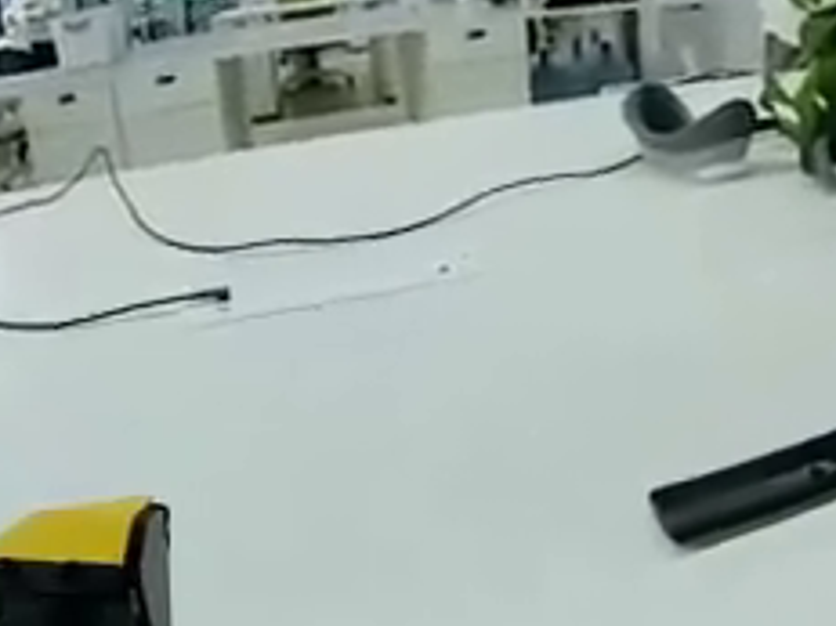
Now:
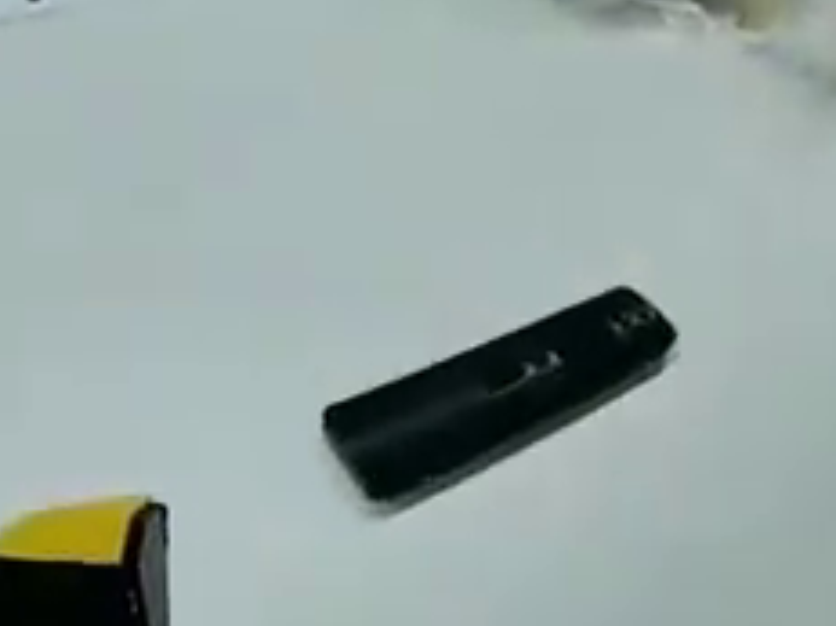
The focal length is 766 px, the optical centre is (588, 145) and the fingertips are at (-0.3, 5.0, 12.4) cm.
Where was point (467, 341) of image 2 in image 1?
[763, 451]
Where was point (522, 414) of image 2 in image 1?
[794, 492]
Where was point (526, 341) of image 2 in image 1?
[807, 450]
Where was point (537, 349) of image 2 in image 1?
[814, 455]
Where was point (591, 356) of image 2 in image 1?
out of view
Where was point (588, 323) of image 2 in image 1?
out of view
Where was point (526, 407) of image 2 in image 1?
[798, 488]
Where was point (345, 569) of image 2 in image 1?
[649, 597]
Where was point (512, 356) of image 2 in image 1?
[795, 458]
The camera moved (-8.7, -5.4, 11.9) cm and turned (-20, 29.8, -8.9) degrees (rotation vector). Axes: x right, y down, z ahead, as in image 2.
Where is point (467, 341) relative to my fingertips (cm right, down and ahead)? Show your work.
Same point in image 1: (763, 451)
Lens distortion: too large to triangulate
Estimated depth ≈ 29.4 cm
Right of the camera ≈ -4.8 cm
Down from the camera ≈ 7.8 cm
Offset = (right, down, depth) − fingertips = (-4.8, 7.8, 29.4) − (-0.3, 5.0, 12.4) = (-4.5, 2.8, 17.0) cm
Between the fingers? no
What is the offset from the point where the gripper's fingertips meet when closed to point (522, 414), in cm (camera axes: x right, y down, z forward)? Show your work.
Same point in image 1: (794, 492)
Lens distortion: too large to triangulate
Estimated depth ≈ 26.1 cm
Right of the camera ≈ -2.3 cm
Down from the camera ≈ 9.6 cm
Offset = (right, down, depth) − fingertips = (-2.3, 9.6, 26.1) − (-0.3, 5.0, 12.4) = (-2.0, 4.6, 13.7) cm
Between the fingers? no
